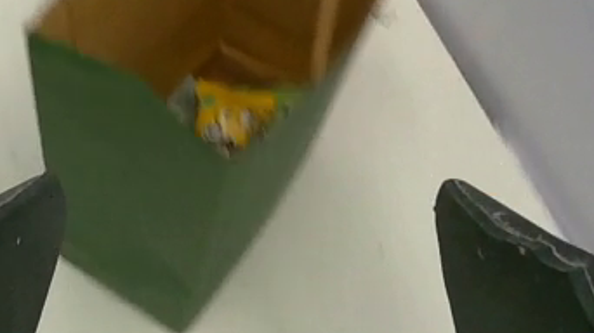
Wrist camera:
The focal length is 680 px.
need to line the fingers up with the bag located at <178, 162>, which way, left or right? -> Left
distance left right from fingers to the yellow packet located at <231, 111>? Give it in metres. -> Left by 0.034m
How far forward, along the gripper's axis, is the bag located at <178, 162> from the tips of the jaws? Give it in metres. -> Approximately 0.100m
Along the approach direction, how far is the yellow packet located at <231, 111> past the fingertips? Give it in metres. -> Approximately 0.273m
